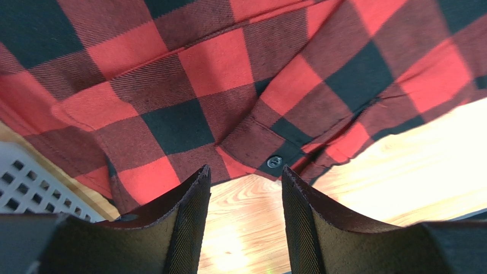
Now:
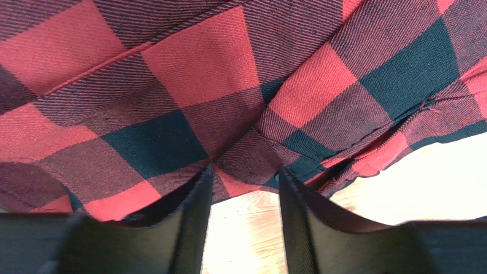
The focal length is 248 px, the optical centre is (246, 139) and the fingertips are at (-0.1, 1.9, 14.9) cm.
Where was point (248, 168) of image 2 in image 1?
[245, 150]
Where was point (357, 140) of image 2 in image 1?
[327, 128]
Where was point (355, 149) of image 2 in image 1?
[327, 136]
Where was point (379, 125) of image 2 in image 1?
[343, 116]
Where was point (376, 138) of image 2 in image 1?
[342, 127]
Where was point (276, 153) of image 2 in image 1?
[266, 137]
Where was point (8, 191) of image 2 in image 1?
[66, 157]
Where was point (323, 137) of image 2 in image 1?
[301, 123]
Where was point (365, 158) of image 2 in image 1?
[335, 144]
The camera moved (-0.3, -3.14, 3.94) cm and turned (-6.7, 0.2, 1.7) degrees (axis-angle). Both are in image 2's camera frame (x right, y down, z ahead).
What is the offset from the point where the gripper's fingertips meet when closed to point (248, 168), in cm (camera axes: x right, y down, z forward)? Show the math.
In image 1: (245, 150)
Lens distortion: small
Without the rotation = (245, 150) rotated by (6.7, -0.2, -1.7) degrees = (244, 121)
Parallax in y = 121 - 168 = -47 px
Pixels from centre = 121 - 139 = -18 px
Depth = (focal length * move down - pixels from centre * move ahead) / parallax = (248 * (-3.14) - (-18) * 3.94) / (-47) = (-778.72 - (-70.92)) / (-47) = -707.8 / (-47) = 15.1 cm
Right of the camera = (x - centre x) * depth / focal length = (248 - 246) * 15.1 / 248 = 0.1 cm
Down from the camera = (y - centre y) * depth / focal length = (168 - 139) * 15.1 / 248 = 1.8 cm
Offset = (right, down, depth) - fingertips = (0.1, 1.8, 15.1) - (-0.1, 1.9, 14.9) = (0.2, -0.1, 0.2) cm
Is that point where the fingertips would close? yes
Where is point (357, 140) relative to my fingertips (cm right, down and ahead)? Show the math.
In image 1: (327, 128)
Lens distortion: small
Without the rotation = (327, 128) rotated by (6.7, -0.2, -1.7) degrees = (326, 96)
Parallax in y = 96 - 140 = -44 px
Pixels from centre = 96 - 139 = -43 px
Depth = (focal length * move down - pixels from centre * move ahead) / parallax = (248 * (-3.14) - (-43) * 3.94) / (-44) = (-778.72 - (-169.42)) / (-44) = -609.3 / (-44) = 13.8 cm
Right of the camera = (x - centre x) * depth / focal length = (357 - 246) * 13.8 / 248 = 6.2 cm
Down from the camera = (y - centre y) * depth / focal length = (140 - 139) * 13.8 / 248 = 0.1 cm
Offset = (right, down, depth) - fingertips = (6.2, 0.1, 13.8) - (-0.1, 1.9, 14.9) = (6.3, -1.8, -1.1) cm
Is that point where the fingertips would close? no
